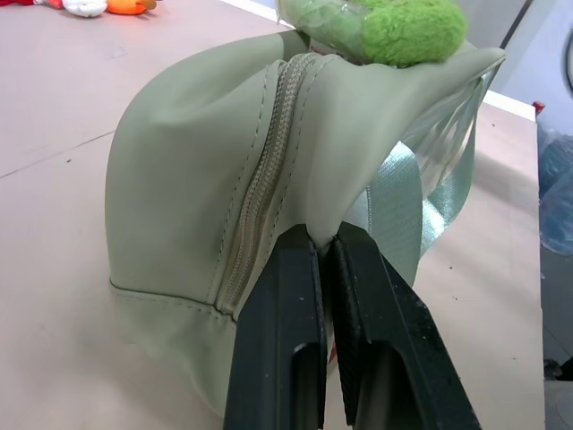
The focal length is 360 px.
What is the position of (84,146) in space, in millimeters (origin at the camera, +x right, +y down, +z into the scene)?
(-170, -59, 291)

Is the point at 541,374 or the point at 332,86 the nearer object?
the point at 332,86

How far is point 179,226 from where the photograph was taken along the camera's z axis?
0.360 ft

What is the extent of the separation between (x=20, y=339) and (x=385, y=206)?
0.185 m

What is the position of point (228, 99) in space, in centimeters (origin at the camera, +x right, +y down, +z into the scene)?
(-1.7, -3.2, 9.7)

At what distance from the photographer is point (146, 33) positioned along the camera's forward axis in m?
0.507

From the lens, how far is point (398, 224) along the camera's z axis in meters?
0.121

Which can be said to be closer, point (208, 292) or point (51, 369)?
point (208, 292)

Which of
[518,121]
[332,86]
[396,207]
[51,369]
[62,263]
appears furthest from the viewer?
[518,121]

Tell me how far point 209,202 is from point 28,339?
0.458 ft

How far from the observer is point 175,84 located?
0.325 ft

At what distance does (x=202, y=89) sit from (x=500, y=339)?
24.5cm

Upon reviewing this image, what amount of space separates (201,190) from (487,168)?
41.9cm

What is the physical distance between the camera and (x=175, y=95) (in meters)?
0.097

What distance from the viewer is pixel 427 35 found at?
11.0 cm

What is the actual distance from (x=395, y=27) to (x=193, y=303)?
111 mm

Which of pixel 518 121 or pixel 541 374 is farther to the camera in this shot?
pixel 518 121

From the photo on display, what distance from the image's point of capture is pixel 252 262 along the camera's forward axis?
0.365ft

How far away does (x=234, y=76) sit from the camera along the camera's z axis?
10.3cm

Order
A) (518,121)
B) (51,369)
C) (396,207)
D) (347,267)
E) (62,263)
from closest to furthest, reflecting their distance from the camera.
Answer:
(347,267) < (396,207) < (51,369) < (62,263) < (518,121)

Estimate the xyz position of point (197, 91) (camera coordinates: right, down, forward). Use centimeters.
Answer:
(-2.6, -3.5, 9.9)

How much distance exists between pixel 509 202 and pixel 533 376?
0.706 ft

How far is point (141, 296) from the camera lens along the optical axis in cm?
12.5
